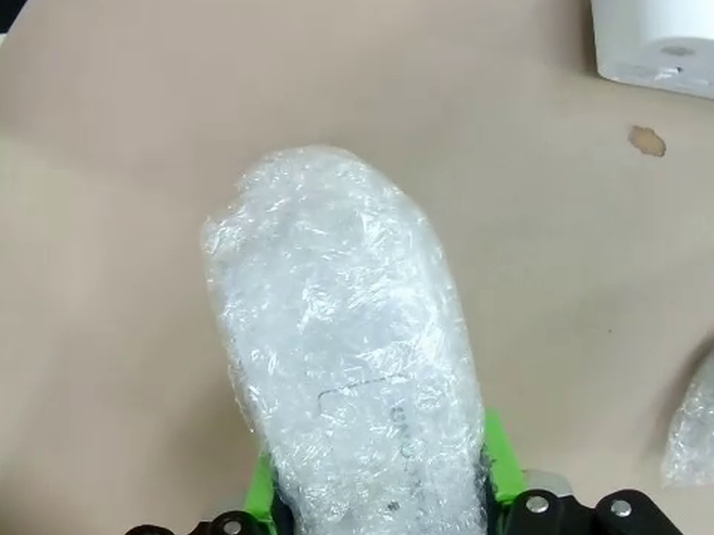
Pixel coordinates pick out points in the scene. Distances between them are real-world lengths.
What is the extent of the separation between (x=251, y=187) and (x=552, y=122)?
4.43 inches

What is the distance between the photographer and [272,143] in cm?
18.8

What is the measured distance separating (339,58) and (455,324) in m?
0.109

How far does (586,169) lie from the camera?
0.179 meters

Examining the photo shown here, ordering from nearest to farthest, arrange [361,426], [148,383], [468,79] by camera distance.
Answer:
[361,426]
[468,79]
[148,383]

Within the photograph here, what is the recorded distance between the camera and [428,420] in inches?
4.57

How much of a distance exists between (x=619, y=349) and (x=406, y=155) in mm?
108

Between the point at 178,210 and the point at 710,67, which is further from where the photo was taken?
the point at 178,210

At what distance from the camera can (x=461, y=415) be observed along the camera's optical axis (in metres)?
0.117

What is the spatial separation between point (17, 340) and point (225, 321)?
0.156m

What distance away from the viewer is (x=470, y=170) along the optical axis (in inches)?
7.20

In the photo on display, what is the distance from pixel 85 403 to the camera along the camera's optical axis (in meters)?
0.211

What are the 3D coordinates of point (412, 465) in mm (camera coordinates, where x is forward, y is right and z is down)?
(117, 13, 45)

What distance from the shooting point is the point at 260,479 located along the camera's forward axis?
0.397 feet

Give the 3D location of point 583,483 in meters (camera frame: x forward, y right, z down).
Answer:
(0.195, 0.093, 0.087)

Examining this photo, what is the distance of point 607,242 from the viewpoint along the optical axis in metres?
0.182

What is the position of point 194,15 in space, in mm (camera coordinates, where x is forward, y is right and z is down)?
(183, -61, -96)

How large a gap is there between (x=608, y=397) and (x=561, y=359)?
2.7cm

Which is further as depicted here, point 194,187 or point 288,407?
point 194,187

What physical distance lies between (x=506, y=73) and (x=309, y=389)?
12.9cm

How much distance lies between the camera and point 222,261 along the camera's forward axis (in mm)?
119

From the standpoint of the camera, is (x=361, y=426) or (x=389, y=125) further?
(x=389, y=125)

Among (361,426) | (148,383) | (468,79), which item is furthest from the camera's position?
(148,383)
